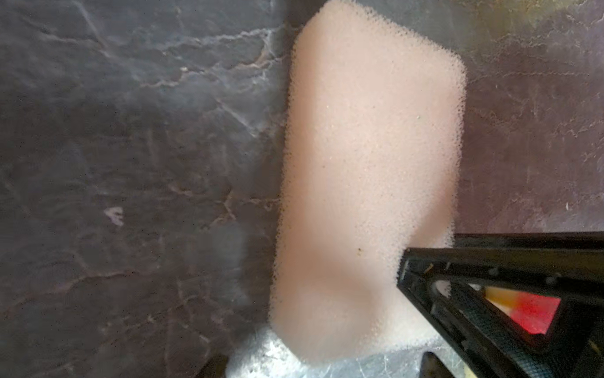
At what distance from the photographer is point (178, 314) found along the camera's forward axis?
0.10 meters

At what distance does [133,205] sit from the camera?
0.315ft

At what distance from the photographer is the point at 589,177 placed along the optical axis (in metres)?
0.24

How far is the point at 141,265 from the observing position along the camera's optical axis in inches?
3.81

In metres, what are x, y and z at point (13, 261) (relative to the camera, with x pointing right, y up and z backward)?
(-0.076, -0.018, -0.084)

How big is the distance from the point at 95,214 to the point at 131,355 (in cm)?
4.2

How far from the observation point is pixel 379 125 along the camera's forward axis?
11.5 cm

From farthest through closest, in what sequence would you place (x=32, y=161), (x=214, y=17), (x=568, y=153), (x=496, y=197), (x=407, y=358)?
(x=568, y=153)
(x=496, y=197)
(x=407, y=358)
(x=214, y=17)
(x=32, y=161)

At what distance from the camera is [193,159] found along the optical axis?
103 millimetres

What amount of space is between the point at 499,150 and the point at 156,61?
18.8cm

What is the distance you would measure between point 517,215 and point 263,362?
182 millimetres

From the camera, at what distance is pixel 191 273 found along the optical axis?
0.338 ft

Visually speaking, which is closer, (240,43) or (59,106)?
(59,106)

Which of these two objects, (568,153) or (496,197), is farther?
(568,153)

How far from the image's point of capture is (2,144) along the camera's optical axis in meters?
0.08

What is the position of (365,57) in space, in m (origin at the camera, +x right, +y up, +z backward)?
(0.025, 0.046, -0.114)

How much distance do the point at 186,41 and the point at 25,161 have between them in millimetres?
55

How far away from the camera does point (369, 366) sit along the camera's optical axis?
0.445ft

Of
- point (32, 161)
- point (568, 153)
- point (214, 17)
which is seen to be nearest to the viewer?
point (32, 161)

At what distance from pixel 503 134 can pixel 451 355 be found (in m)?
0.13

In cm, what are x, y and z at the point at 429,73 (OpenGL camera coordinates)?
(5.4, 4.5, -12.4)
